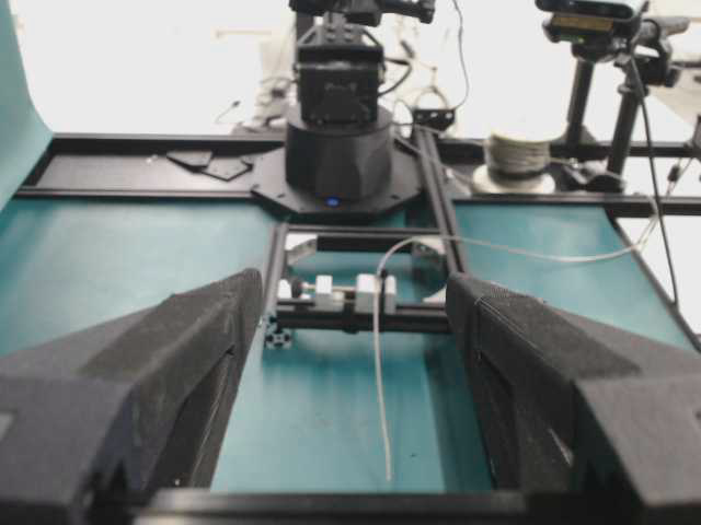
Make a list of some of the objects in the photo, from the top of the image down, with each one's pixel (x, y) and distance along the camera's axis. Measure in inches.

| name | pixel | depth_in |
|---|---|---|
| black metal bracket | [437, 119] | 38.3 |
| white cable spool | [516, 162] | 33.5 |

